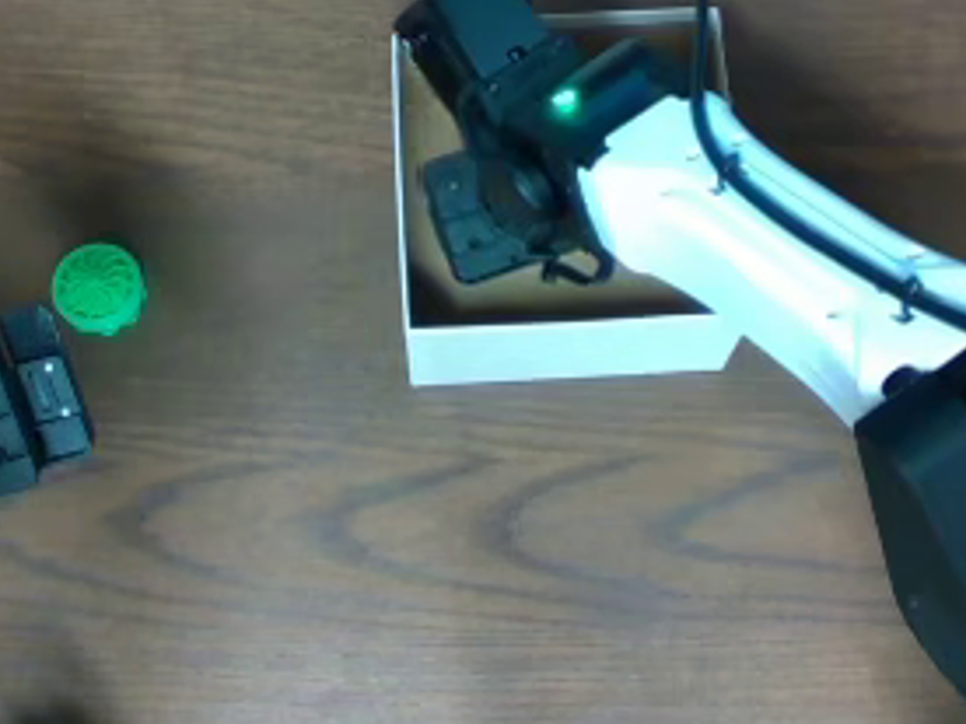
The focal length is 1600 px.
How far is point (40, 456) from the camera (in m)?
0.653
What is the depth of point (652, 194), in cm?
59.7
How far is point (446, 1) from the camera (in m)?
0.701
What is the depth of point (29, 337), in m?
0.642
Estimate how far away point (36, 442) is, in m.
0.651
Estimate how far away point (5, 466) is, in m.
0.632
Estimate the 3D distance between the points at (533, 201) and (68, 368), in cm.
19.9
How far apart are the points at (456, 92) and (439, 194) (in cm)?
10.1
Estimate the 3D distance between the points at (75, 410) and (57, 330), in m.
0.034
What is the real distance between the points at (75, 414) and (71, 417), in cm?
0.2
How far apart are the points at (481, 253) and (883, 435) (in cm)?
36.1
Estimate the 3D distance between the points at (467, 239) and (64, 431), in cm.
25.1
